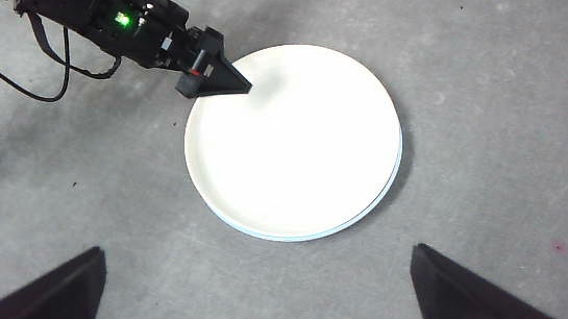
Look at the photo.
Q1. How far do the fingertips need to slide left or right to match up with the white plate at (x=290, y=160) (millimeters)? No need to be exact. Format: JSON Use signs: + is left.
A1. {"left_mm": -31}

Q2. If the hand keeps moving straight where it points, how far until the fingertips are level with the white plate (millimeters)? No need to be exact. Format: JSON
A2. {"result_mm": 317}

